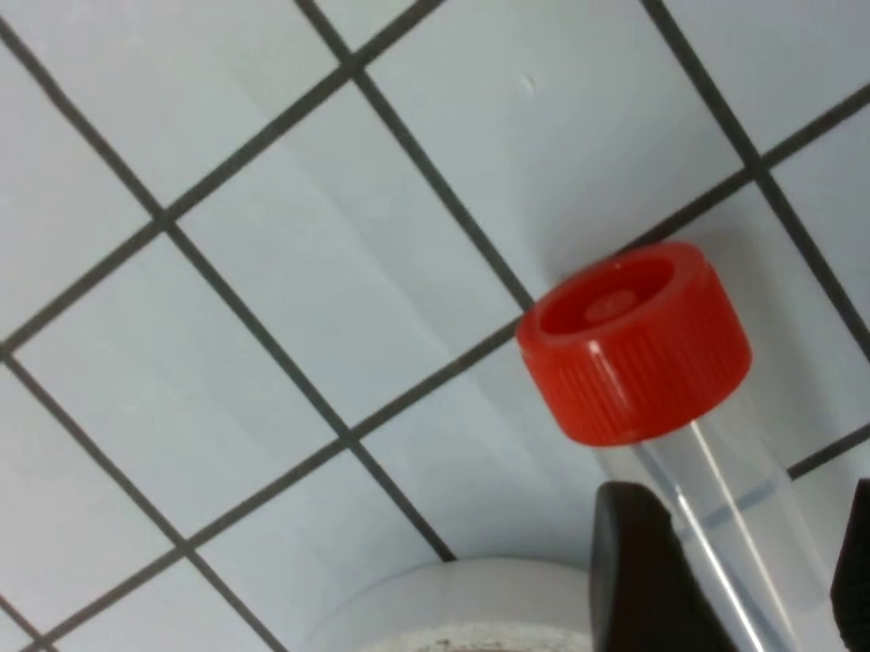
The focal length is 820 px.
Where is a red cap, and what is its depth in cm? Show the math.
Pixel: (635, 347)
Edges: (542, 393), (728, 300)
Span in pixels = sqrt((728 - 542)^2 + (393 - 300)^2) = 208 px
True span: about 2.8 cm
Distance from the camera = focal length * true span / span in pixels = 820 * 2.8 / 208 = 11.0 cm
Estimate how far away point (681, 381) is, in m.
0.107
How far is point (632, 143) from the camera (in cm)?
12.8
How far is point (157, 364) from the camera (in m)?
0.145
